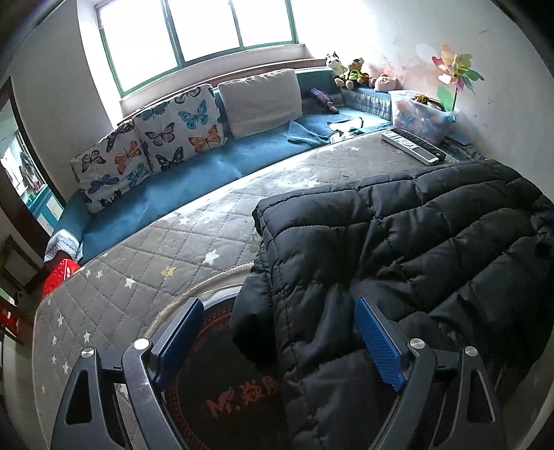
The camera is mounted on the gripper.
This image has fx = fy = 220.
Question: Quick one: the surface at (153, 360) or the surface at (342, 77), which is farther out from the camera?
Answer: surface at (342, 77)

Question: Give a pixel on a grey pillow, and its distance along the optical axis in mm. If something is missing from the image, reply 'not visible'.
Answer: (260, 97), 1336 mm

